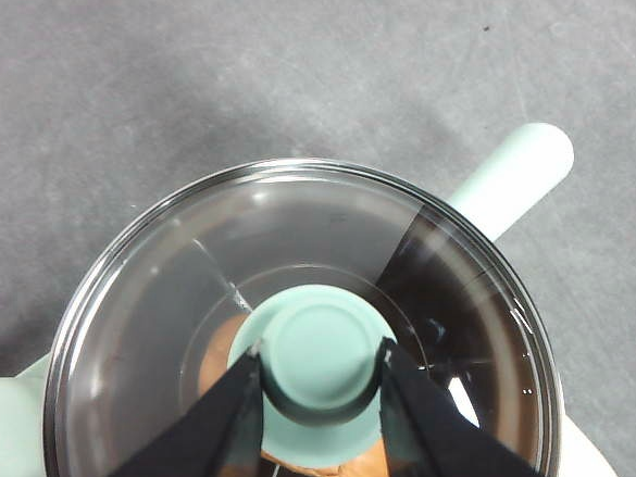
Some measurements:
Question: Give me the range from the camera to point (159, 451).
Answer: Approx. 7.7 cm.

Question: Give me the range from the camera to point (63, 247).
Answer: Approx. 32.3 cm.

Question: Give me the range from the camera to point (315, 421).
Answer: Approx. 11.3 cm.

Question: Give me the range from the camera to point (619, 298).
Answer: Approx. 32.5 cm.

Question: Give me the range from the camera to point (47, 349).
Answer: Approx. 30.1 cm.

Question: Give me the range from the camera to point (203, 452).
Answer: Approx. 7.8 cm.

